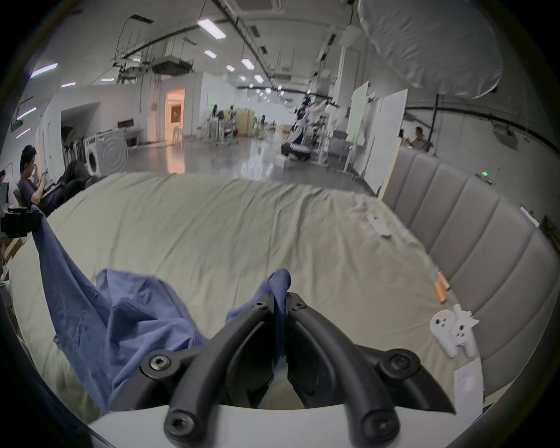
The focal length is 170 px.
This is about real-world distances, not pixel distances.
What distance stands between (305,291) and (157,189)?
0.788m

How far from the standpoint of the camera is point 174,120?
17.222 ft

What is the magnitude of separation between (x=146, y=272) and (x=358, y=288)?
50.9 cm

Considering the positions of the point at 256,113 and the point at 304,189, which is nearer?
the point at 304,189

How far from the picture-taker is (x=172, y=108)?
16.293ft

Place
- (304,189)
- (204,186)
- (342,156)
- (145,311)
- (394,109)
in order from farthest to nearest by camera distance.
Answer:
(342,156) > (394,109) > (304,189) > (204,186) > (145,311)

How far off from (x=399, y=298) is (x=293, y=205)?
19.35 inches

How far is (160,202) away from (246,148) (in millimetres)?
4538

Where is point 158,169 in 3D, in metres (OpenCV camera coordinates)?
(-2.426, -1.087, 2.626)

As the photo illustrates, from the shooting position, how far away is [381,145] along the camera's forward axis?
2.278 m

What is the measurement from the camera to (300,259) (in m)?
0.419

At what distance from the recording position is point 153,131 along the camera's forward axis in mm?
4943

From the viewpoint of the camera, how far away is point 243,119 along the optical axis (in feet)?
19.095

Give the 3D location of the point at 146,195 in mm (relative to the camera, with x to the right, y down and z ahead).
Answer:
(-611, -132, 599)

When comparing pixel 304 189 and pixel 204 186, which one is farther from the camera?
pixel 304 189

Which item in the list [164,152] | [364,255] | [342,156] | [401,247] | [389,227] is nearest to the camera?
[364,255]

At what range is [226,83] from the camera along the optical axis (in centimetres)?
513.5

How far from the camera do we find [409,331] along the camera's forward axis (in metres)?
0.246

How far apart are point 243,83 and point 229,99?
2.997 feet

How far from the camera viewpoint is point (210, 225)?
1.588 ft

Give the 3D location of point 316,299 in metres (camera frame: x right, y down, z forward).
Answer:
(0.077, 0.159, 0.325)

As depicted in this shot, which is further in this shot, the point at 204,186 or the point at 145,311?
the point at 204,186

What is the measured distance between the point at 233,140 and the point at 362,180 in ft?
15.572
